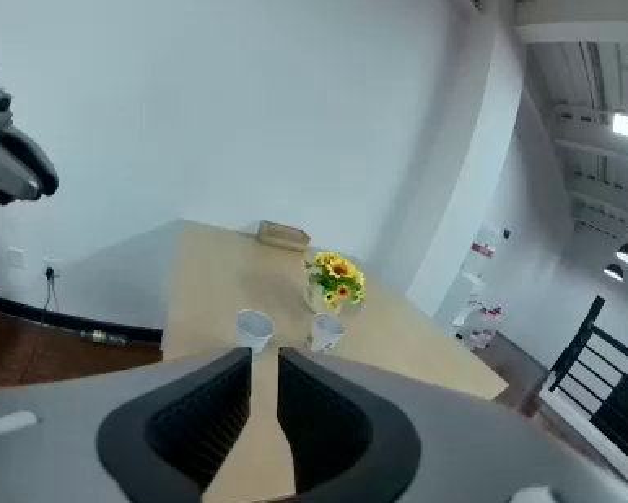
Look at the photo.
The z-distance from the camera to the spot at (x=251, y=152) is 0.986 m.
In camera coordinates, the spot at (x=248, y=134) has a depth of 0.947 m.
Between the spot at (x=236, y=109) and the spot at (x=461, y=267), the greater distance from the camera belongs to the spot at (x=461, y=267).
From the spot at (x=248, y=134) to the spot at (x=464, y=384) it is 1.170 m.
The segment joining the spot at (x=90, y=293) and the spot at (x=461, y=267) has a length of 2.336 m.
